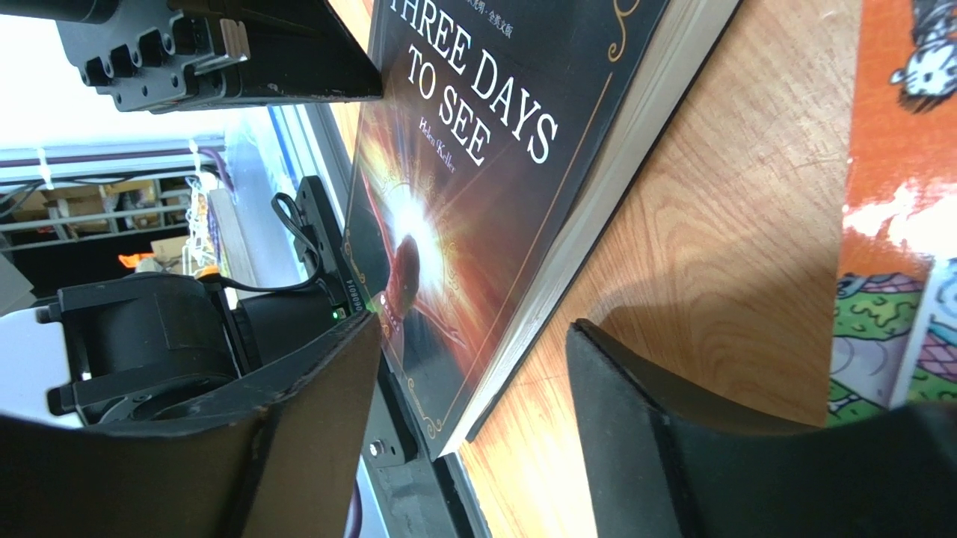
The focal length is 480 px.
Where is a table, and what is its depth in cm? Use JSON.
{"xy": [719, 258], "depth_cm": 11.2}
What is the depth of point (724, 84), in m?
0.102
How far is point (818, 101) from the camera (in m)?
0.089
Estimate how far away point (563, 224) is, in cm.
13.7
